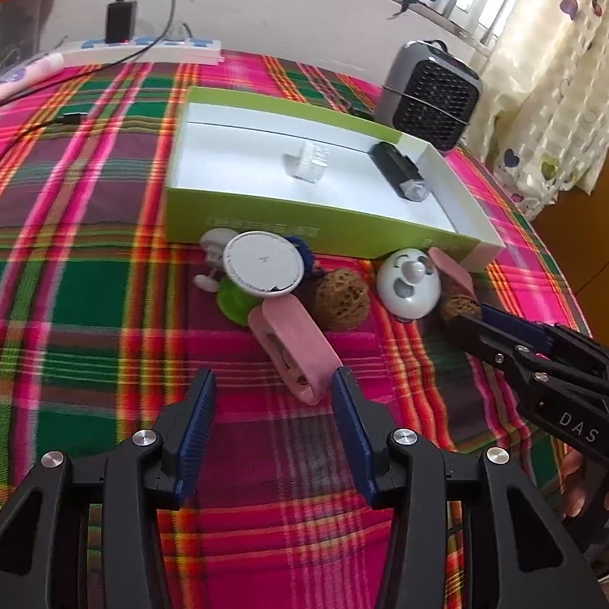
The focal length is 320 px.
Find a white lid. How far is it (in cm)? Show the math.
Location: (263, 263)
Edges: (224, 264), (303, 264)
Size in the image = 303 − 224 = 79 px
True size ≈ 3.4 cm
Depth = focal length × true size ÷ size in the image = 320 × 3.4 ÷ 79 = 13.8 cm
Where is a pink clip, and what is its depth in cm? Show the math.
Location: (289, 335)
Edges: (264, 299), (326, 392)
Size in the image = √((326 − 264)² + (392 − 299)²) = 112 px
True size ≈ 4.4 cm
Depth = focal length × true size ÷ size in the image = 320 × 4.4 ÷ 112 = 12.6 cm
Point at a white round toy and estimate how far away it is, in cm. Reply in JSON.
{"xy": [407, 277], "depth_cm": 16.9}
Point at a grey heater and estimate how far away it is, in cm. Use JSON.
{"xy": [430, 93], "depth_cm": 27.2}
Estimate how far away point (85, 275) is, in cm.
14.0
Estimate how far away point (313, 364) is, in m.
0.12
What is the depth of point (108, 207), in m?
0.17
